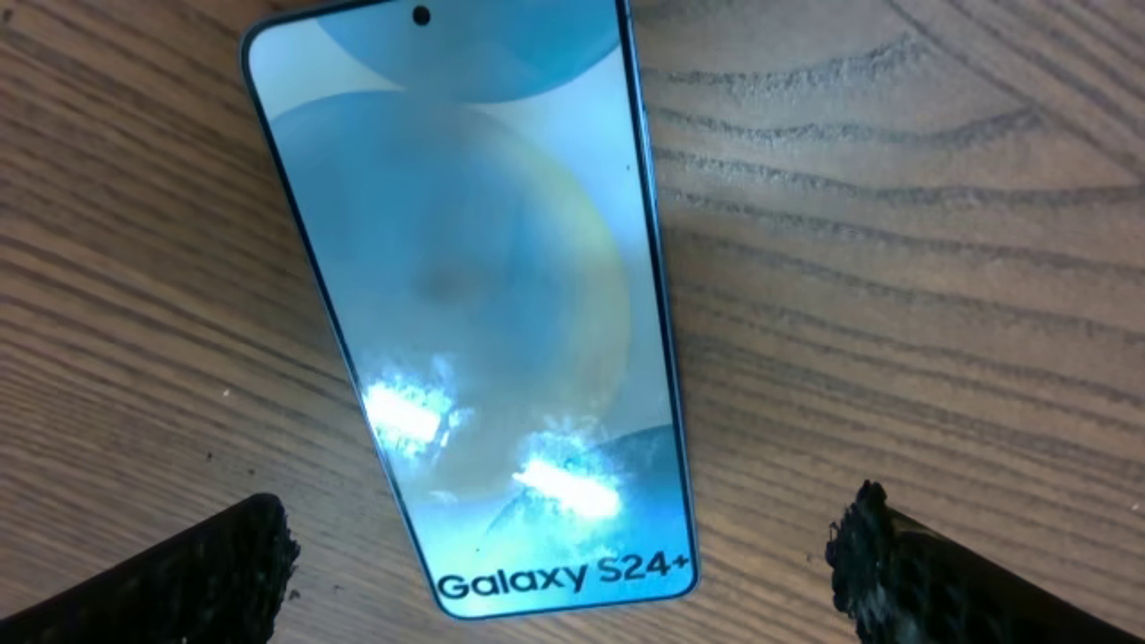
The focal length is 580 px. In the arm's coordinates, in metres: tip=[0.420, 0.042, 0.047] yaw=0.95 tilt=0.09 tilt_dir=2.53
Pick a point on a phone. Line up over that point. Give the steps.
Phone: at (451, 110)
Going straight down, the gripper lands at: (571, 398)
Error right in the picture ≈ -0.024 m
Error up in the picture ≈ 0.064 m
Picture right, in the arm's axes = (cos(yaw), sin(yaw)) = (cos(0.95), sin(0.95)) = (0.582, 0.813)
Picture up, in the arm's axes = (-sin(yaw), cos(yaw)) = (-0.813, 0.582)
Move = error right × picture right + error up × picture up = -0.024 × (0.582, 0.813) + 0.064 × (-0.813, 0.582) = (-0.066, 0.018) m
Goal = tip + move = (0.420, 0.042) + (-0.066, 0.018) = (0.354, 0.060) m
Length of the move = √((-0.066)² + 0.018²) = 0.068 m
Lined up to begin with (within 0.02 m)? 0.068 ≥ 0.02, so no
